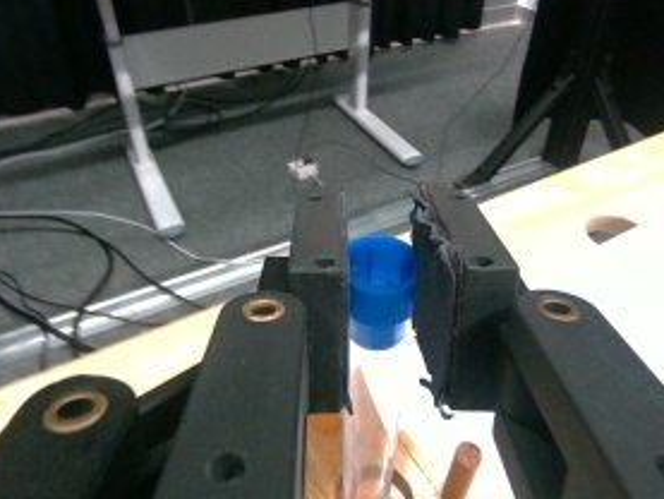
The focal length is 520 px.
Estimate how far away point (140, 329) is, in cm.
111.2
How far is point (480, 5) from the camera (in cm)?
248.6
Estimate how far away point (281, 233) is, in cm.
136.6
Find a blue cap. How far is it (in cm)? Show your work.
Position in the image: (379, 289)
Endpoints: (382, 233), (382, 349)
Span in pixels = 349 − 233 = 116 px
True span ≈ 2.1 cm
Depth = focal length × true span / span in pixels = 520 × 2.1 / 116 = 9.4 cm
